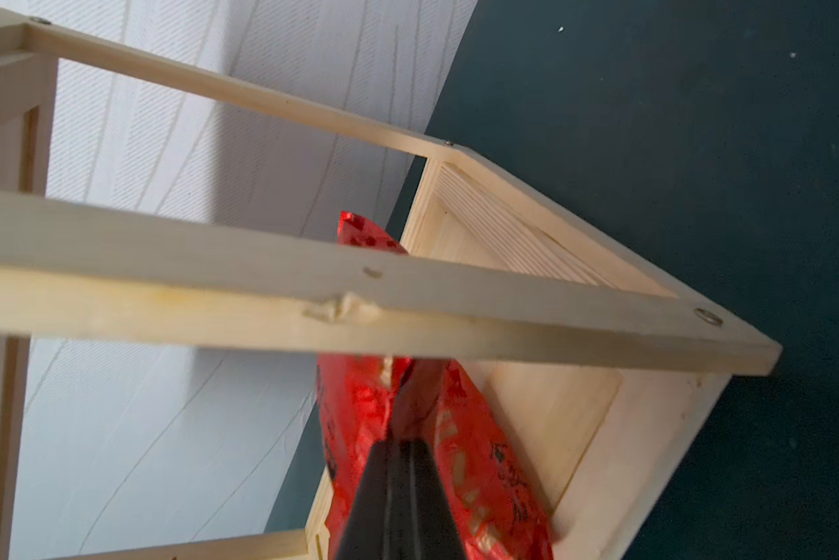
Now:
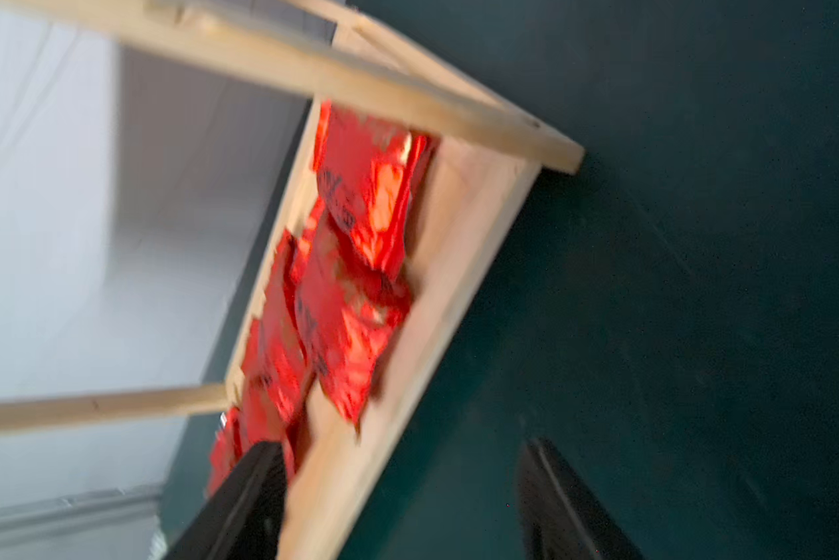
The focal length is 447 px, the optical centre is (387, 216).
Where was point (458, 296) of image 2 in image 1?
[622, 529]
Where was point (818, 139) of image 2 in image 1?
out of view
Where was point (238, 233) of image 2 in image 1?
hidden
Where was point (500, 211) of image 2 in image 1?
[678, 431]
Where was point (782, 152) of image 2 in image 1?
out of view
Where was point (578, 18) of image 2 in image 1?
[743, 178]
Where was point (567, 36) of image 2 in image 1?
[730, 198]
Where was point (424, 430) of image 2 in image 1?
out of view
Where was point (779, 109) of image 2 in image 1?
out of view
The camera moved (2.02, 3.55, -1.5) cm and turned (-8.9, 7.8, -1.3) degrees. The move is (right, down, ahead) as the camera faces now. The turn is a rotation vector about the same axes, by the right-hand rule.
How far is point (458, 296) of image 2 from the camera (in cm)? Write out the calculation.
Match in image 1: (622, 529)
Lens distortion: small, but non-square pixels can throw off triangulation
Estimated depth ≈ 15.8 cm
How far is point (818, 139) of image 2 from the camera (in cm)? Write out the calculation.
Match in image 1: out of view, so can't triangulate
Estimated depth ≈ 10.3 cm
